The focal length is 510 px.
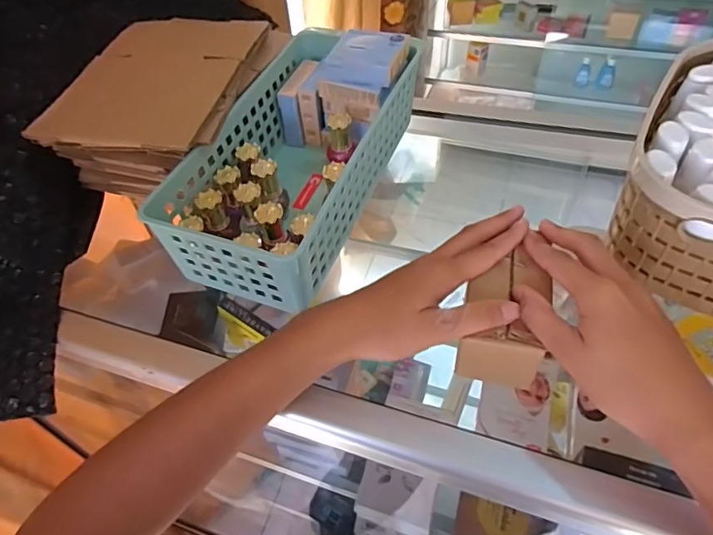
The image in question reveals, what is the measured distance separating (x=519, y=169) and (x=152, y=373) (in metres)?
1.718

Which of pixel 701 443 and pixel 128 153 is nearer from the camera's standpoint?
pixel 701 443

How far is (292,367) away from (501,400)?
0.332 meters

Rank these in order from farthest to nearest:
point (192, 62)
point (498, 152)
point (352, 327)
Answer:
1. point (498, 152)
2. point (192, 62)
3. point (352, 327)

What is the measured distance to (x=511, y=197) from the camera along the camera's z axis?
1.894 meters

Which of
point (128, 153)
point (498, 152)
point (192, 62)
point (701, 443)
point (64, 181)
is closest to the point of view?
point (701, 443)

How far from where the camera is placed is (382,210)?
194.7cm

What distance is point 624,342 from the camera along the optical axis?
0.935 feet

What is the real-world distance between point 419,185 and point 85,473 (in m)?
1.739

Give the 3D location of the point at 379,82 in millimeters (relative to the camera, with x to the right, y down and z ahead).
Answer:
(20, -168, 455)

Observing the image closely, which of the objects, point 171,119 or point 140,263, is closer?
point 171,119

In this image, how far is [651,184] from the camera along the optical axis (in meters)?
0.344

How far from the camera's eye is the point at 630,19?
5.194ft

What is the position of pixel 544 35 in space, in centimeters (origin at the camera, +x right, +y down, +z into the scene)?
(60.3, -75.2, 165.9)

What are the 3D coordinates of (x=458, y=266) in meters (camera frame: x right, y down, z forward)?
(0.068, -0.001, 0.347)

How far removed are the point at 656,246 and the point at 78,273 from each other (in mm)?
709

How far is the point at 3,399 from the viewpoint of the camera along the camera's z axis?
382 millimetres

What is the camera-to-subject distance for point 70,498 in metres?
0.291

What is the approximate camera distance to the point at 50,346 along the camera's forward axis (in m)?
0.401

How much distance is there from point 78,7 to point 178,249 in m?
0.381

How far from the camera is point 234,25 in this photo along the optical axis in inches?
21.34

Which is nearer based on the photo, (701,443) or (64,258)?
(701,443)

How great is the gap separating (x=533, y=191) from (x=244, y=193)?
1.650 meters
